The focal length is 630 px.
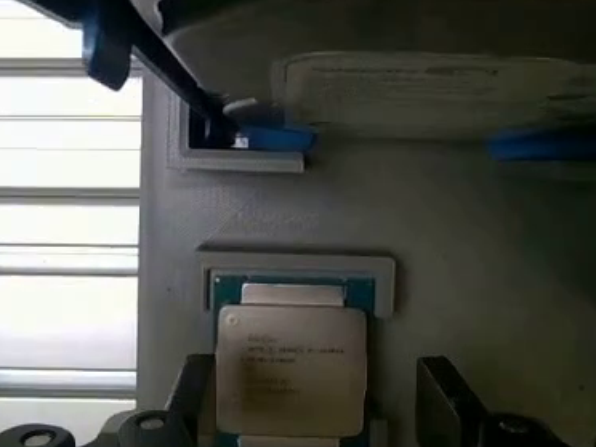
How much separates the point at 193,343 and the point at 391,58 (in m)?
0.137

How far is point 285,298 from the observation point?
178 millimetres

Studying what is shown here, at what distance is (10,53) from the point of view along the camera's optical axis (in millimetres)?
188

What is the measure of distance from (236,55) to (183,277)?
0.413 feet

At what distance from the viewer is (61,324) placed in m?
0.197

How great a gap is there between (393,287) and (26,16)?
0.137 m

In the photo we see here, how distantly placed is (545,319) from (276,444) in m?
0.088

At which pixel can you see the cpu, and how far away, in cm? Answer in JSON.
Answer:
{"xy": [292, 366], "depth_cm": 17.7}

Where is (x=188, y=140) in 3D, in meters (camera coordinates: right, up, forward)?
(-0.026, 0.020, 0.147)

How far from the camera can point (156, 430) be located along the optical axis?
0.104 metres

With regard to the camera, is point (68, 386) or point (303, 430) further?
point (68, 386)

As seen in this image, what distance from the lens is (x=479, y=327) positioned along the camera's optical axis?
192 millimetres

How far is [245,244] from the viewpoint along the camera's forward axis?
0.186 m

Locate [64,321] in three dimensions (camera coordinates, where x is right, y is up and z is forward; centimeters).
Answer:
(-7.4, -3.1, 19.7)

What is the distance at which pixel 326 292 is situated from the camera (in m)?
0.178

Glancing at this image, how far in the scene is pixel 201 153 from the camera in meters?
0.147
